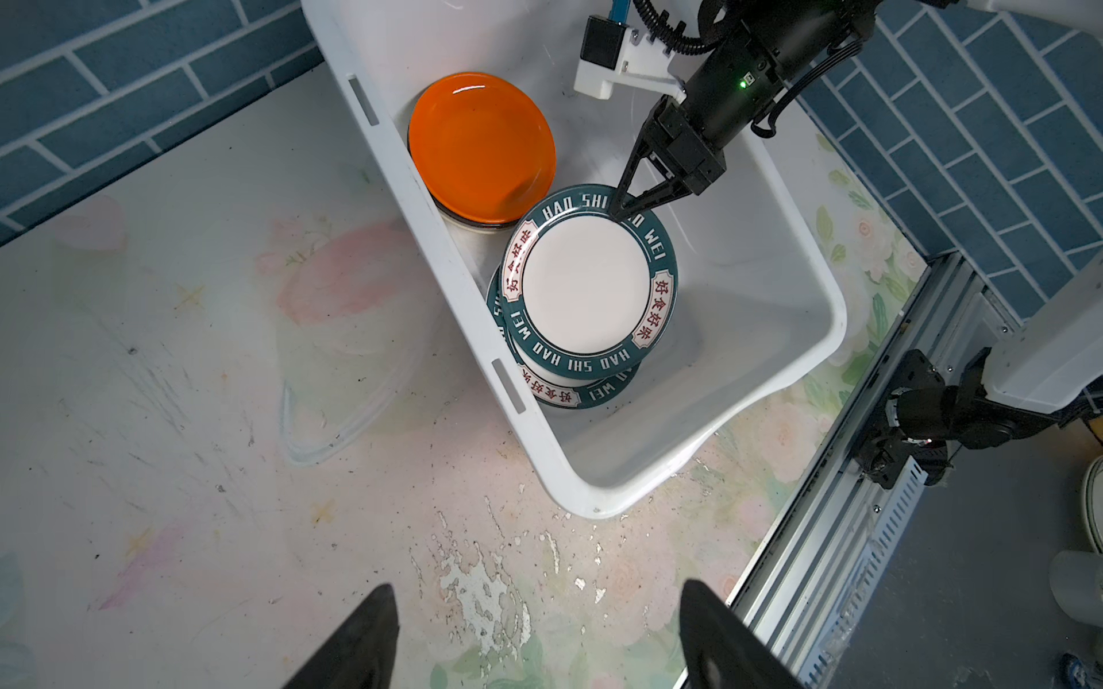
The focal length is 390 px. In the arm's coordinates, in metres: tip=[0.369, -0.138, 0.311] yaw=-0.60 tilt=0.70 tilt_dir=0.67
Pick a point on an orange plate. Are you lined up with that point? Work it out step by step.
Orange plate: at (480, 135)
Going straight down, the gripper lands at: (457, 496)
Gap right in the image: about 0.010 m
Gap up in the image: about 0.348 m
Image right, in the arm's axes = (cos(yaw), sin(yaw)) = (cos(-0.60), sin(-0.60)) = (0.825, -0.565)
Image up, in the arm's axes = (-sin(yaw), cos(yaw)) = (0.565, 0.825)
Move = gap right * image right + gap up * image up = 0.010 * (0.825, -0.565) + 0.348 * (0.565, 0.825) = (0.205, 0.281) m
New position = tip + move = (0.369, -0.138) + (0.205, 0.281) = (0.574, 0.143) m
Distance to move = sqrt(0.205^2 + 0.281^2) = 0.348 m
Lined up (within 0.02 m)? 0.348 >= 0.02, so no
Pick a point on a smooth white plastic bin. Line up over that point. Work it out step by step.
Smooth white plastic bin: at (760, 314)
Going straight down, the gripper lands at: (457, 496)
Gap right in the image: about 0.300 m
Gap up in the image: about 0.169 m
Image right, in the arm's axes = (cos(yaw), sin(yaw)) = (cos(-0.60), sin(-0.60)) = (0.825, -0.565)
Image up, in the arm's axes = (-sin(yaw), cos(yaw)) = (0.565, 0.825)
Move = gap right * image right + gap up * image up = 0.300 * (0.825, -0.565) + 0.169 * (0.565, 0.825) = (0.343, -0.030) m
New position = tip + move = (0.369, -0.138) + (0.343, -0.030) = (0.712, -0.168) m
Distance to move = sqrt(0.343^2 + (-0.030)^2) = 0.344 m
Lined up already (within 0.02 m)? 0.344 >= 0.02, so no
